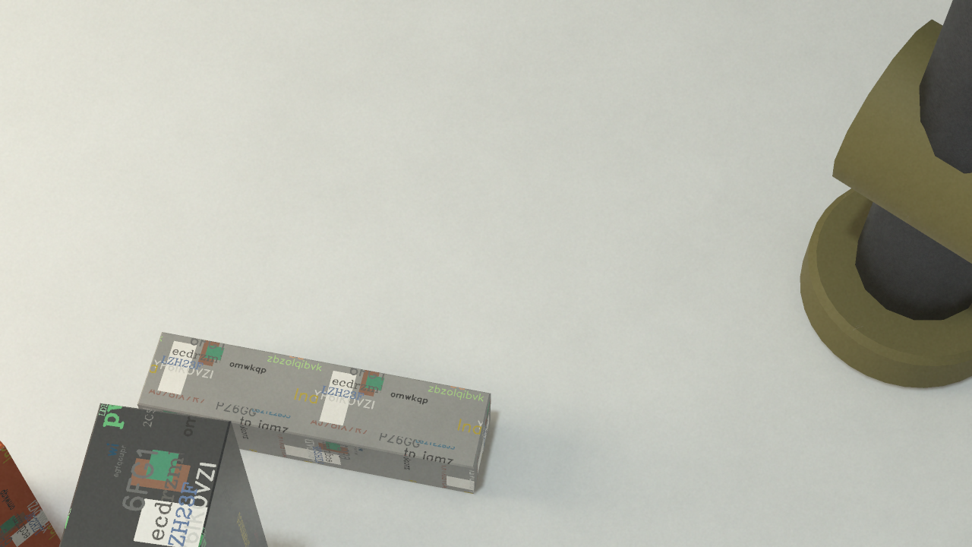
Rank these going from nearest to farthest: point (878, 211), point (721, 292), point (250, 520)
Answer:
1. point (250, 520)
2. point (878, 211)
3. point (721, 292)

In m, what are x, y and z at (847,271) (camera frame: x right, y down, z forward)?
(0.203, -0.001, 0.943)

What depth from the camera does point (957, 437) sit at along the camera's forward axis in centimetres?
93.1

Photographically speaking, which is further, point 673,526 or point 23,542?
point 673,526

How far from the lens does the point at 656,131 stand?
3.385 feet

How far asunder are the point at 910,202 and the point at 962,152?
0.044 meters

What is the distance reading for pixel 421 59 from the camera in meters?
1.058

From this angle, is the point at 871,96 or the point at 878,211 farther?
the point at 878,211

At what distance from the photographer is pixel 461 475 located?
893 millimetres

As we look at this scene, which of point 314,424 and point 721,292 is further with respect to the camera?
point 721,292

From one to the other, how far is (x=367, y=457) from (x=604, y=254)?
19.4cm

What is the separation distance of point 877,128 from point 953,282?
0.118 metres

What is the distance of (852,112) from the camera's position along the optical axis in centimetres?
104.0

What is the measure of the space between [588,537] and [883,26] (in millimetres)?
398

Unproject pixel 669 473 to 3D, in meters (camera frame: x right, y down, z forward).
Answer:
(0.100, 0.109, 0.919)

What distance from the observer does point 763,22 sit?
107.5cm

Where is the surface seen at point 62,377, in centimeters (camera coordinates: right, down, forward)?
(-23.8, 5.9, 94.6)

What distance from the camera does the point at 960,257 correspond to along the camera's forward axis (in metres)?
0.869

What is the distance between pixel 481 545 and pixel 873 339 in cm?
24.2

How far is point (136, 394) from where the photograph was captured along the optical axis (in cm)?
94.1

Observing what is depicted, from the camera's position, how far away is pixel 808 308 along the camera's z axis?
0.959 meters

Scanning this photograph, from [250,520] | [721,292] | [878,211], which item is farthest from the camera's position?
[721,292]

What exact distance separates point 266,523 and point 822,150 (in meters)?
0.403
